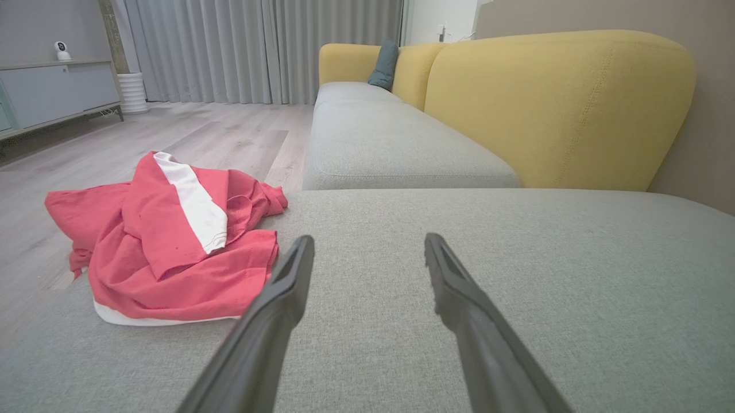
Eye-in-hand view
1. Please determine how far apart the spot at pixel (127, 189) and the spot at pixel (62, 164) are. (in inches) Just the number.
71.9
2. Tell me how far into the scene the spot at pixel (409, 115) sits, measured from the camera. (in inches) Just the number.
47.2
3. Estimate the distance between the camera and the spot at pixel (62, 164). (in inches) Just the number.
59.0
